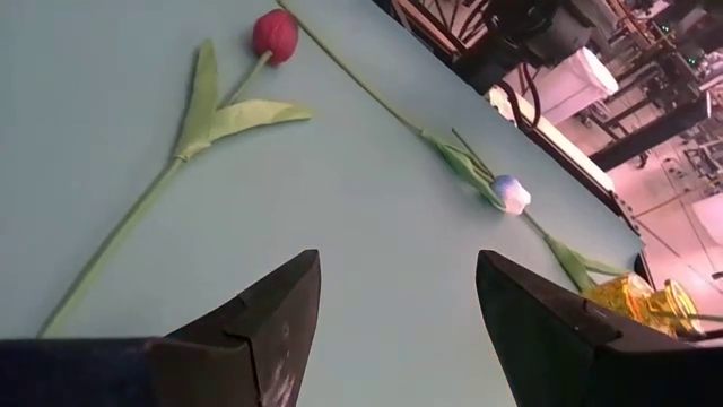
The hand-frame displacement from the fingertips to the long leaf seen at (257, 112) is 3 inches left, 1 inch up and 6 inches forward.
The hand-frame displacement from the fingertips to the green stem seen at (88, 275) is 5 inches left, 1 inch down and 2 inches forward.
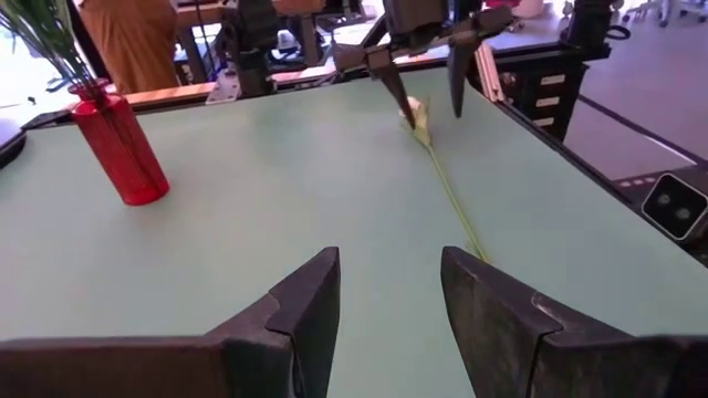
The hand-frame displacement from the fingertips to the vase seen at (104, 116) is 10 inches left, 1 inch up and 10 inches forward.
